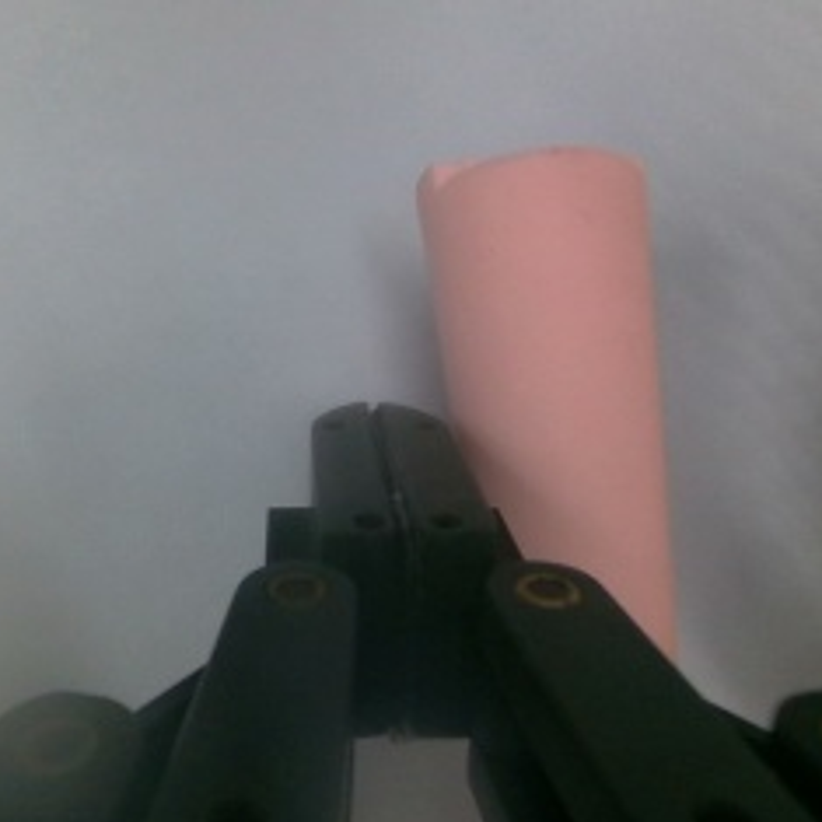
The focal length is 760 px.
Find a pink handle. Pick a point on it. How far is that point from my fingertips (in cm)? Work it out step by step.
Where the fingertips would meet: pixel (366, 462), depth ≈ 11.2 cm
Pink handle: pixel (557, 376), depth ≈ 8.1 cm
Forward = object depth - fingertip depth = 8.1 - 11.2 = -3.1 cm
Right of the fingertips ≈ 1.8 cm
Down from the fingertips ≈ -1.1 cm
Straight-line distance = √(forward² + right² + down²) = √((-3.1)² + 1.8² + (-1.1)²) = 3.7 cm
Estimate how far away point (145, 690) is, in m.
0.12
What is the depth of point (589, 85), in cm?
13.4
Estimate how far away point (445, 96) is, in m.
0.14
